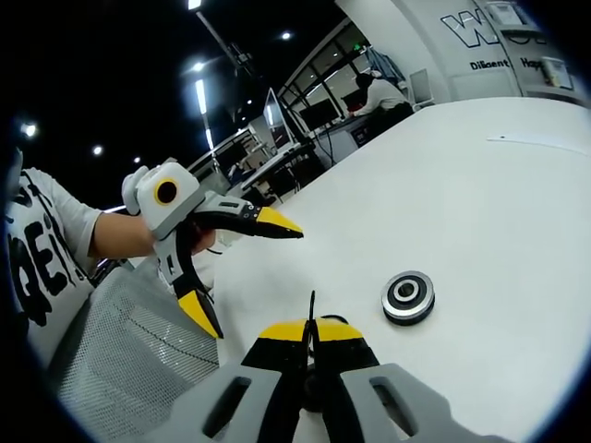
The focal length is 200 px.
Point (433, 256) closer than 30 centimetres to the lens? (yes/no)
Yes
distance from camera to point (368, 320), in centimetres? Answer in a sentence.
Relative to the camera, point (368, 320) sits at a depth of 14.3 centimetres.
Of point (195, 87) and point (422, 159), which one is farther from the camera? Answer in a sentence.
Of point (422, 159) and point (195, 87), the one with the larger depth is point (195, 87).
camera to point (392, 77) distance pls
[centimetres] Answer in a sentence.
Point (392, 77) has a depth from the camera of 138.9 centimetres.
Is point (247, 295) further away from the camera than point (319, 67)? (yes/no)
No
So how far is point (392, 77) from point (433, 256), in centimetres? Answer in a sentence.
Point (433, 256) lies at a distance from point (392, 77) of about 212.3 centimetres.
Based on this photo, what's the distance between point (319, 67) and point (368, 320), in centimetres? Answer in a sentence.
The actual distance between point (319, 67) and point (368, 320) is close to 390.1 centimetres.
